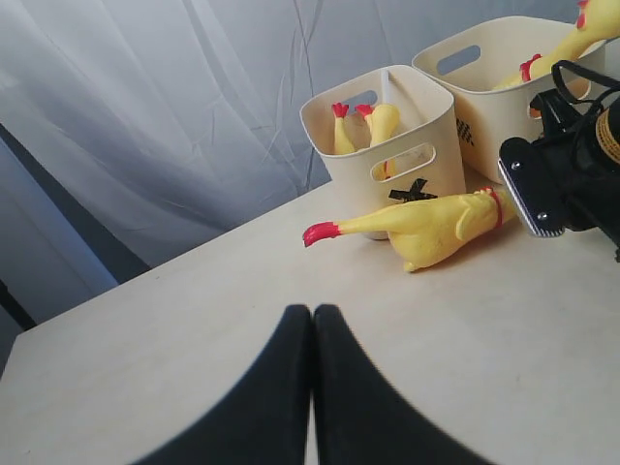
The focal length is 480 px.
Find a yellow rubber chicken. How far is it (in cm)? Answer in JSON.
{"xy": [427, 230], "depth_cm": 52.4}
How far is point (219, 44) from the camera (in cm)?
80.4
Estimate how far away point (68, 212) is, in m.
1.017
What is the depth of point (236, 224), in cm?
104.9
